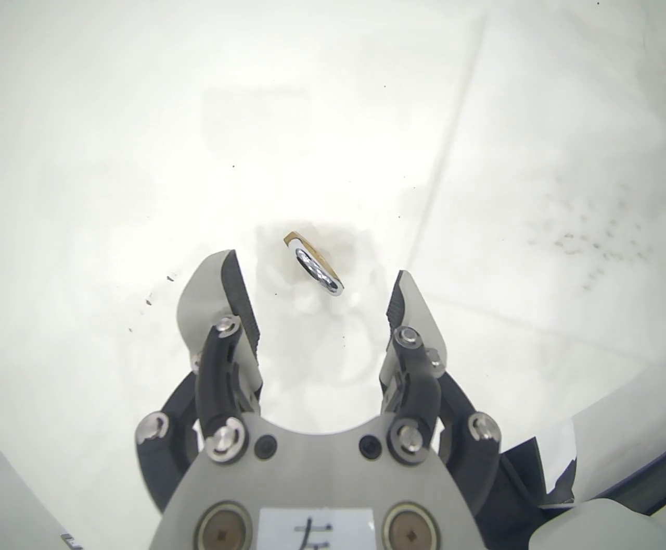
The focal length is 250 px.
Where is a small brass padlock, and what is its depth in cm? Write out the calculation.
Location: (312, 262)
Edges: (288, 234), (341, 293)
Span in the image = √((341 - 288)² + (293 - 234)²) = 79 px
Physical span ≈ 4.7 cm
Depth = focal length × physical span / span in the image = 250 × 4.7 / 79 = 14.9 cm
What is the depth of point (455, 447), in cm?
6.9
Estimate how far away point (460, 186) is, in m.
0.171
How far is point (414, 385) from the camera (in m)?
0.073
